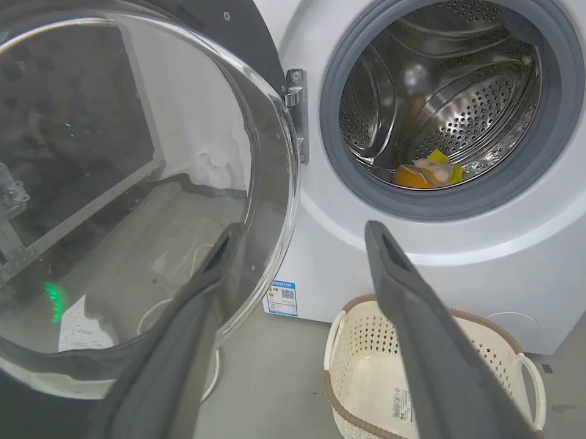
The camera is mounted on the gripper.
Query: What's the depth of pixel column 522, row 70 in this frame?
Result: 57.3 centimetres
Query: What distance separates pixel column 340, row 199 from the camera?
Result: 51.0 centimetres
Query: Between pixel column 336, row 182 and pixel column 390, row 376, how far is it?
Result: 40.5 centimetres
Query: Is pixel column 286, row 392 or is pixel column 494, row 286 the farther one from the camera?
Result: pixel column 286, row 392
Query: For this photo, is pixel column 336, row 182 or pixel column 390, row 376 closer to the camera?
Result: pixel column 336, row 182
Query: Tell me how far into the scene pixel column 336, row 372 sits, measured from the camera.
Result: 50.9 centimetres
